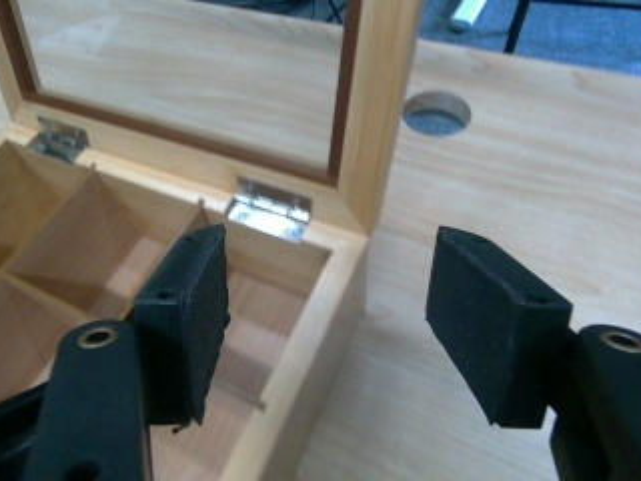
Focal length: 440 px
Going by depth from the camera, is the surface at [93, 267] the nearer one relative to the surface at [297, 457]? Yes or no?
Answer: No.
How far away from the viewer does the surface at [9, 215] sit?
Answer: 25.3 cm.
Figure out whether the surface at [629, 209] or the surface at [569, 39] is nearer the camera.
Answer: The surface at [629, 209].
Find the depth of the surface at [371, 285].
Answer: 25.6 cm.
camera to the surface at [297, 309] distance pls
Answer: 24.2 cm.
Any idea how far the surface at [569, 39] is from the surface at [371, 285]?
Answer: 143.3 cm.
